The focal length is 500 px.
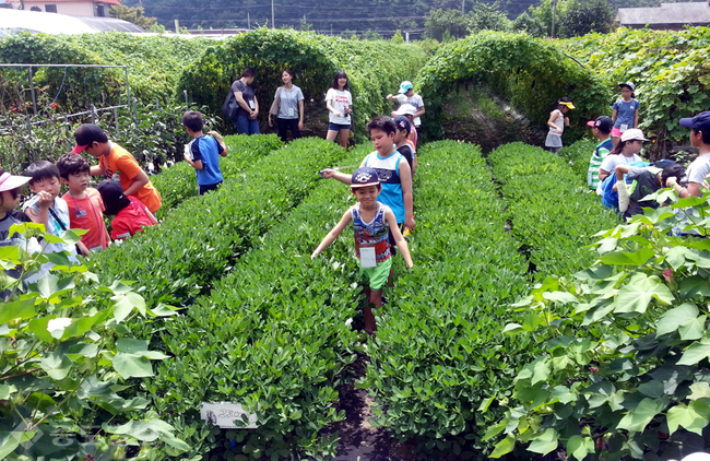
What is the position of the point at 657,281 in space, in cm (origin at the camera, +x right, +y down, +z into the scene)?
(116, 19, 192)

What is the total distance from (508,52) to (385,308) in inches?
422

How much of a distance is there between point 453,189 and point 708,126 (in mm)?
3792

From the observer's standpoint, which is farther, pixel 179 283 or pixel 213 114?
pixel 213 114

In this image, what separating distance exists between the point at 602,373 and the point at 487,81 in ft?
46.6

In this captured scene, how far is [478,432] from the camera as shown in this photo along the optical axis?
11.1 feet

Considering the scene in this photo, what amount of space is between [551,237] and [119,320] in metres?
5.10

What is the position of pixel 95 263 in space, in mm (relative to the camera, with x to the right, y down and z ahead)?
(-2326, 299, 4484)

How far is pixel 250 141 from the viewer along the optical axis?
11219 millimetres

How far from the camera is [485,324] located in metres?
3.77

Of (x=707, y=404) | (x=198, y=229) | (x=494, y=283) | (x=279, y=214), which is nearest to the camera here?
(x=707, y=404)

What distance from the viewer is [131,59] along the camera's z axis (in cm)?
1889

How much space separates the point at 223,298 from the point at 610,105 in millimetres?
12697

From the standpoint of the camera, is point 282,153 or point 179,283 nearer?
point 179,283

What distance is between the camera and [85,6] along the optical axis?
7056cm

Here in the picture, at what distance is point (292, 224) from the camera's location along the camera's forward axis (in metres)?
5.93

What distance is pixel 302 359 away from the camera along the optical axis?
3480 mm

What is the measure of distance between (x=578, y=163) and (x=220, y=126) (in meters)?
9.98

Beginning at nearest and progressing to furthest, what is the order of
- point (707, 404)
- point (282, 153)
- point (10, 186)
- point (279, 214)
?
point (707, 404)
point (10, 186)
point (279, 214)
point (282, 153)

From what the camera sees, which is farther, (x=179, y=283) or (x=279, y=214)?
(x=279, y=214)

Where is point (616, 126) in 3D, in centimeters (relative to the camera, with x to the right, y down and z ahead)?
(556, -222, 1062)

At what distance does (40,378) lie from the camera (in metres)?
1.67

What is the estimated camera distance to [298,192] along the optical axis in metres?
7.82
